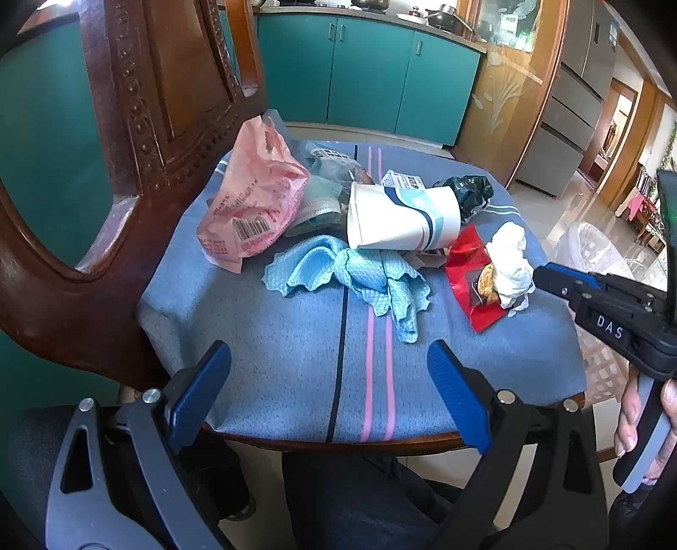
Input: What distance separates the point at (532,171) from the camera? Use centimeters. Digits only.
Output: 129
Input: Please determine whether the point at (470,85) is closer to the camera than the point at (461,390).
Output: no
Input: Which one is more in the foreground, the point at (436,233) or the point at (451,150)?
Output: point at (436,233)
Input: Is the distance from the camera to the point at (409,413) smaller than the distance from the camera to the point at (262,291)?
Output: yes
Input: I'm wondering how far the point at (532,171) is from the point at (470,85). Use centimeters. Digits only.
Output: 74
